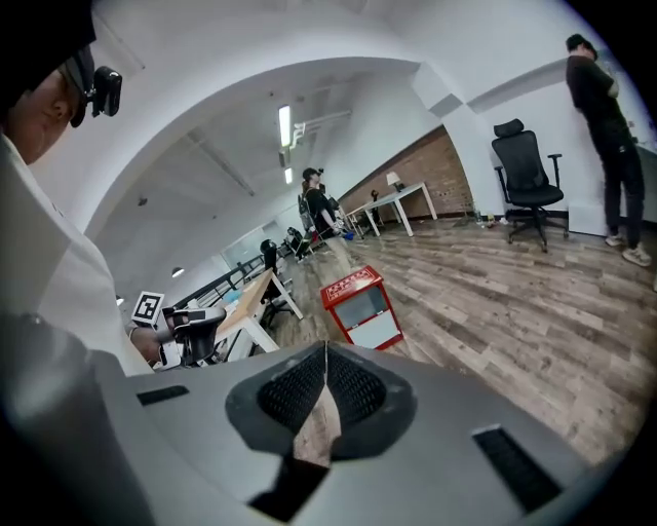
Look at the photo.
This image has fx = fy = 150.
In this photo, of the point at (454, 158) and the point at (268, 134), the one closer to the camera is the point at (454, 158).
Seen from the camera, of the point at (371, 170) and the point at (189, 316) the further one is the point at (371, 170).
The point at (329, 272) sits 10.0 ft from the camera.
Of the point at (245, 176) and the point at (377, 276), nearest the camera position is the point at (377, 276).
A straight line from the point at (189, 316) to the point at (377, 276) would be 2.7 ft long.
